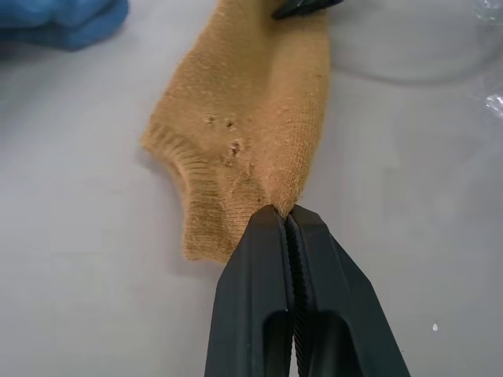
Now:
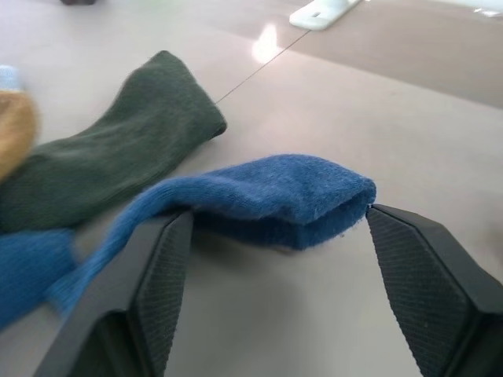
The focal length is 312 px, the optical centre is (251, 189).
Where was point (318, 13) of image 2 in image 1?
out of view
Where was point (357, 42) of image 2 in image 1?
out of view
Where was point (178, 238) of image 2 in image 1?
on the gripper
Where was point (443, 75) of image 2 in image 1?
out of view
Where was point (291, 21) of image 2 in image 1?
out of view
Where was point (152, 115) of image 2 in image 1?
out of view
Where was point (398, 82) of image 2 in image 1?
out of view
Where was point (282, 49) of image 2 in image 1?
out of view
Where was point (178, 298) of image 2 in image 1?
on the gripper
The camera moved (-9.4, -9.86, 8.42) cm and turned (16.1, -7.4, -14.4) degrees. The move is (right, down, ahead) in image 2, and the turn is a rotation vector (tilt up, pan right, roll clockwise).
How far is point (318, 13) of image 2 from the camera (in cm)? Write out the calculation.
Match in image 1: out of view, so can't triangulate
Depth by eye ≈ 36.2 cm
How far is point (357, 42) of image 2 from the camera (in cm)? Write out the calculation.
Match in image 1: out of view, so can't triangulate
Depth by eye ≈ 31.9 cm
